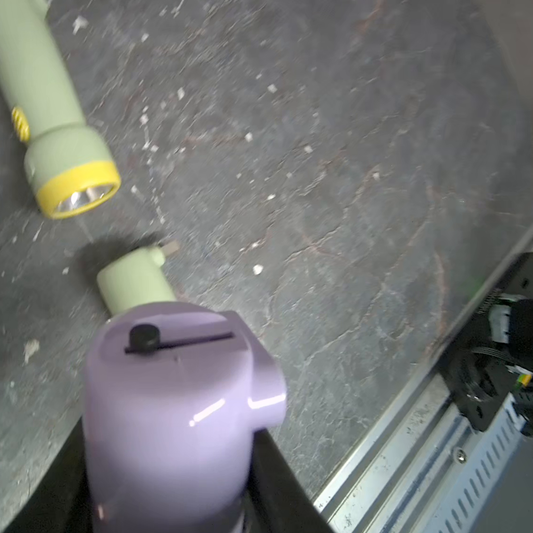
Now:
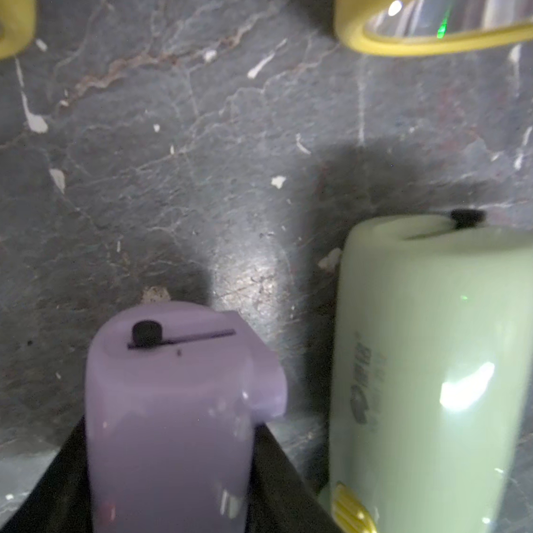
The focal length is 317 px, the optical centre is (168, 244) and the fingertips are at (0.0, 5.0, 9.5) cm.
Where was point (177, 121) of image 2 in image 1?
[11, 267]
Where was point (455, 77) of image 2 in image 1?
[116, 205]
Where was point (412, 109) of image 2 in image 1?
[106, 222]
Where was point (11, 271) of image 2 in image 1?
out of view
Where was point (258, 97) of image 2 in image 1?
[41, 244]
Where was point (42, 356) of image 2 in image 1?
out of view
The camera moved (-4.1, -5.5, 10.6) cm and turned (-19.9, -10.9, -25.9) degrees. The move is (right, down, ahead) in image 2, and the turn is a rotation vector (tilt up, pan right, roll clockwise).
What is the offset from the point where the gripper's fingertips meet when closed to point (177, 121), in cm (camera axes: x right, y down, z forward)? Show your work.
Same point in image 1: (11, 267)
Lens distortion: small
Without the rotation = (11, 267) rotated by (19.9, 10.9, 25.9) degrees = (101, 101)
Parallax in x = 101 - 177 = -76 px
Pixels from centre = 101 - 168 = -67 px
Depth = (focal length * move right - pixels from centre * move ahead) / parallax = (317 * (-4.1) - (-67) * 10.6) / (-76) = (-1299.7 - (-710.2)) / (-76) = -589.5 / (-76) = 7.8 cm
Right of the camera ~ 0.2 cm
Down from the camera ~ -2.8 cm
From the fingertips = (right, down, depth) - fingertips = (0.2, -2.8, 7.8) - (0.0, 5.0, 9.5) = (0.2, -7.8, -1.7) cm
Would closing now pinch that exact spot? no
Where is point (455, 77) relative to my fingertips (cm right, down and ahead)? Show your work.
Same point in image 1: (116, 205)
Lens distortion: small
Without the rotation = (116, 205) rotated by (19.9, 10.9, 25.9) degrees = (224, 80)
Parallax in x = 224 - 455 = -231 px
Pixels from centre = 224 - 168 = 56 px
Depth = (focal length * move right - pixels from centre * move ahead) / parallax = (317 * (-4.1) - 56 * 10.6) / (-231) = (-1299.7 - 593.6) / (-231) = -1893.3 / (-231) = 8.2 cm
Right of the camera ~ 7.5 cm
Down from the camera ~ -4.0 cm
From the fingertips = (right, down, depth) - fingertips = (7.5, -4.0, 8.2) - (0.0, 5.0, 9.5) = (7.5, -9.0, -1.3) cm
Would closing now pinch that exact spot? no
